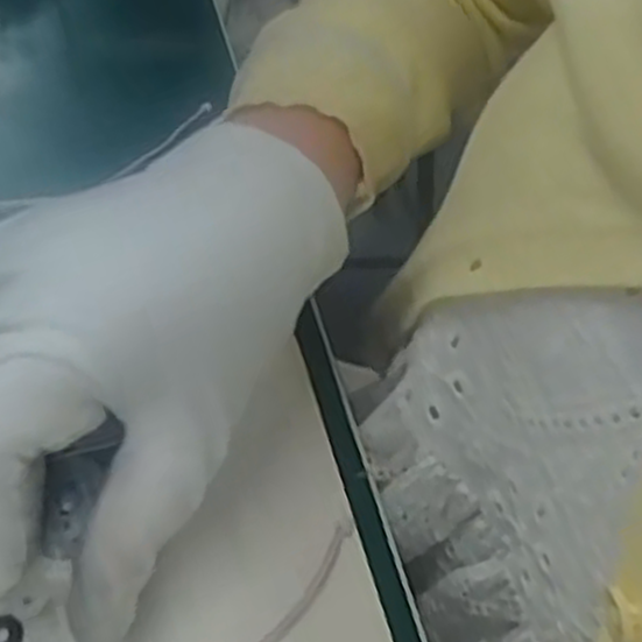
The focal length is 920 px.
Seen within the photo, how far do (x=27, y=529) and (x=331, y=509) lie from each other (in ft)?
0.298

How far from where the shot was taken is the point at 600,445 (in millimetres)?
220

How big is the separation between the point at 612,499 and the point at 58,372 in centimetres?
13.1

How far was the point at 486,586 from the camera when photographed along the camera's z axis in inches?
11.13

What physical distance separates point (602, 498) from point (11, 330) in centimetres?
14.5

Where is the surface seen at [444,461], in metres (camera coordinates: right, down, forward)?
(0.038, 0.042, 0.287)

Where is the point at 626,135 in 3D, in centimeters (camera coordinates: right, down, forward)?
(7.3, -4.4, 21.7)

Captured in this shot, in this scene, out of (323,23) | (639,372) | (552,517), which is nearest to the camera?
(639,372)

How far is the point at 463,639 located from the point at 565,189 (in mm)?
155

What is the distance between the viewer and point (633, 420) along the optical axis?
211mm

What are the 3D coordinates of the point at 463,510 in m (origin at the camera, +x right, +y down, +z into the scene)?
(0.044, 0.058, 0.292)

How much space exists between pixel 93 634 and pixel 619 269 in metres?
0.153

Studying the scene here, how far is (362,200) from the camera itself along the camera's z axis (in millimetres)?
307

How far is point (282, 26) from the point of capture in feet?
1.110

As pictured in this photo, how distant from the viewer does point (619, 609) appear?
0.209 meters

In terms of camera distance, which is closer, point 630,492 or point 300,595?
point 630,492

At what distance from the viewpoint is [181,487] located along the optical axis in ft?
0.797

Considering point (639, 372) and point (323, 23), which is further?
point (323, 23)

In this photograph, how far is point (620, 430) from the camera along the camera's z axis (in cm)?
21.4

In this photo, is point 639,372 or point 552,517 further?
point 552,517

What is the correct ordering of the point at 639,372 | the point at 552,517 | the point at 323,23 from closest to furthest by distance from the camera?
the point at 639,372 < the point at 552,517 < the point at 323,23

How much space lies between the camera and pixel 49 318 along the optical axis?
0.725 feet

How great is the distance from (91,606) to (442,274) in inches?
5.07
